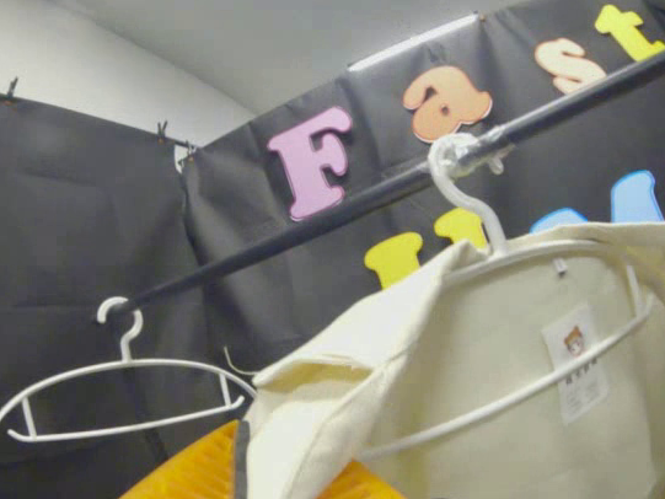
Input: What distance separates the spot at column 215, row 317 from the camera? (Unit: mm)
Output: 1083 mm.
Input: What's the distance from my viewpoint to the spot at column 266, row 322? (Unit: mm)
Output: 1032 mm.
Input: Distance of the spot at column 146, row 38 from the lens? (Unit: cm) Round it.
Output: 201 cm.
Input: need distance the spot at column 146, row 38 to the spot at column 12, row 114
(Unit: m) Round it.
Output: 1.71 m.
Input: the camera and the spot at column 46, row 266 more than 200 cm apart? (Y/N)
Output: N.
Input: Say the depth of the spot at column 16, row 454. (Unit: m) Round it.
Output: 0.48 m.
